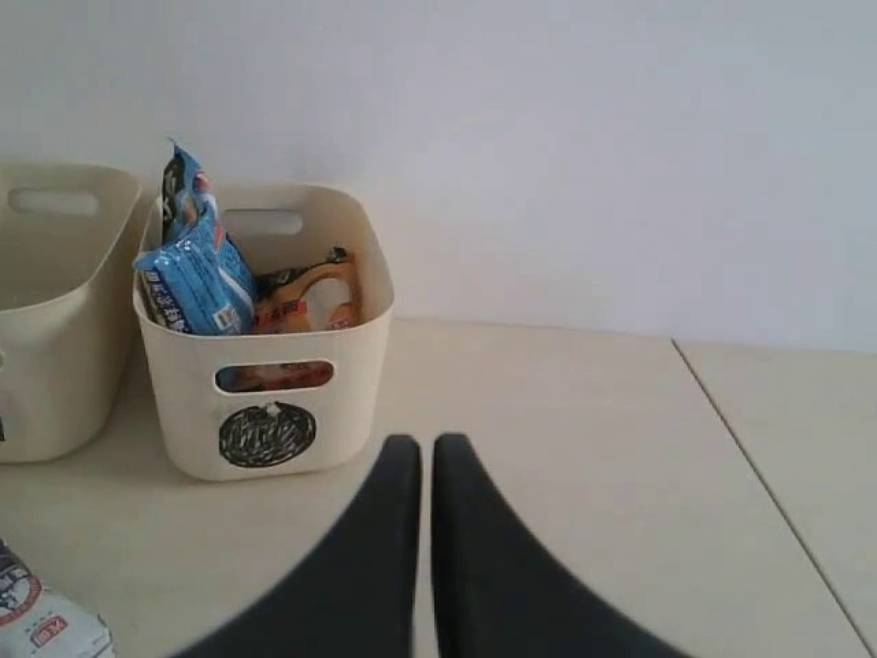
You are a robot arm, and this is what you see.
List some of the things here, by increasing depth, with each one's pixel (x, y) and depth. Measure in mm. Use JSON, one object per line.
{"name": "beige plastic bin", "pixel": [208, 432], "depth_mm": 469}
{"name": "blue snack bag", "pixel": [198, 281], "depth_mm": 477}
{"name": "orange snack bag", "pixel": [325, 295], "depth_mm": 581}
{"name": "beige plastic bin", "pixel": [70, 237], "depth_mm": 646}

